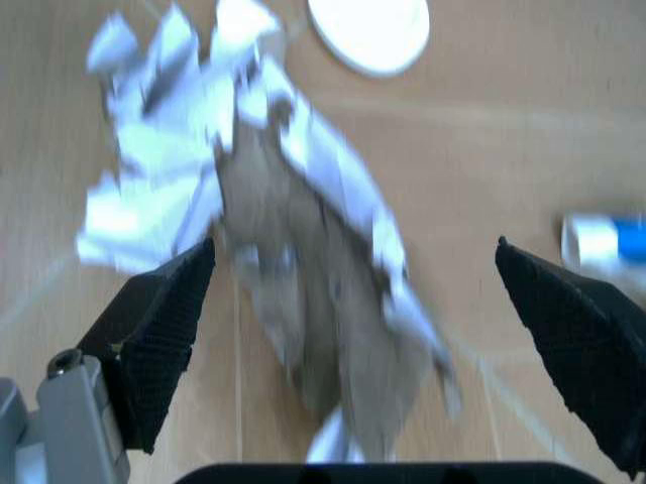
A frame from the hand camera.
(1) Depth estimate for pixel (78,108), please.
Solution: 18.7 cm
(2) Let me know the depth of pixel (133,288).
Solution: 8.4 cm
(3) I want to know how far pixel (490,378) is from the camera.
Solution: 19.5 cm
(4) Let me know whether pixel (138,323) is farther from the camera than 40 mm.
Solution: Yep
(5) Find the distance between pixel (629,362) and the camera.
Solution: 6.9 cm
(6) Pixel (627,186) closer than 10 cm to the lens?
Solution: Nope
